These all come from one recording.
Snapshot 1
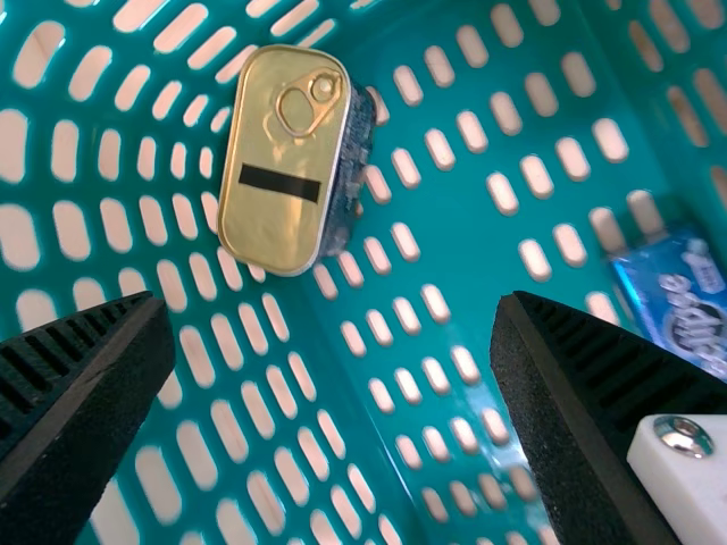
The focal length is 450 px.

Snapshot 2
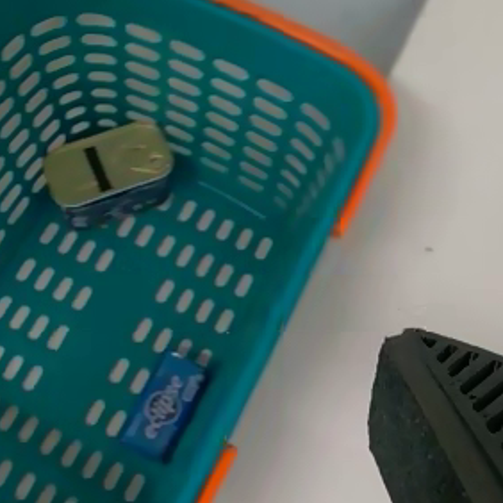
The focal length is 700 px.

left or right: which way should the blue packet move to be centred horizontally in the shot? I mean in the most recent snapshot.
Right.
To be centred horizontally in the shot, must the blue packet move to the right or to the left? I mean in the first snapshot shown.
Left.
